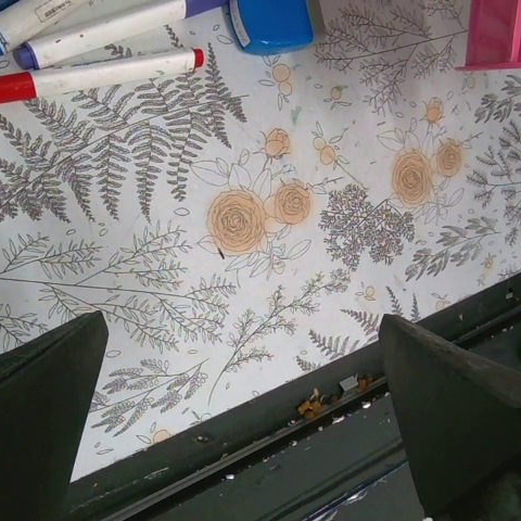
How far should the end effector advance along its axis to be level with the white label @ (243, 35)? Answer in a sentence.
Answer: Measured along the approach axis, the fingertips are short of the white label @ (243, 35) by 193 millimetres.
